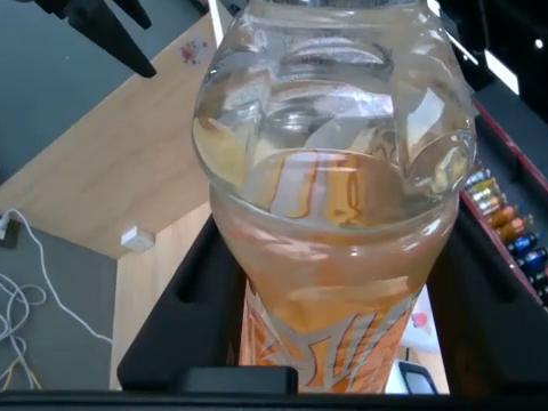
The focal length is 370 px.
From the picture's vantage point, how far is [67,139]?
1183mm

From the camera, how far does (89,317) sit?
53.99 inches

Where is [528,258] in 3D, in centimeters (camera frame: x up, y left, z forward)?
(-29.2, -139.3, 193.8)

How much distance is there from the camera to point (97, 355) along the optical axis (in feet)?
4.307

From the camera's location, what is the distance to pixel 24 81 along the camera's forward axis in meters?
1.538

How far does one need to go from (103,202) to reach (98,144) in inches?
9.57

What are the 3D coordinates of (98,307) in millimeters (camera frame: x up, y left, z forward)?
(-371, 633, 1417)

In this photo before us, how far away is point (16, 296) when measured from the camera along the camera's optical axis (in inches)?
48.74

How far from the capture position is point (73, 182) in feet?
4.236

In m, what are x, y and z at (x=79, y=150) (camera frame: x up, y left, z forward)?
(0.173, 0.602, 1.217)

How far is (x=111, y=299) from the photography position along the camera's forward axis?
1479mm

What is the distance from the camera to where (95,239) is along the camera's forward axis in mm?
1491

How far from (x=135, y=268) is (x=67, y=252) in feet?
0.792

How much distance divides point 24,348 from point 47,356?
0.222 feet

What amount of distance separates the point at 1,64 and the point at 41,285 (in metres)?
0.854

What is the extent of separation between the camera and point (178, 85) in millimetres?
1085

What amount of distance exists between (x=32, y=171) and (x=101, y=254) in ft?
1.463

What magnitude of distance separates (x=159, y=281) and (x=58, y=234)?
41.8cm
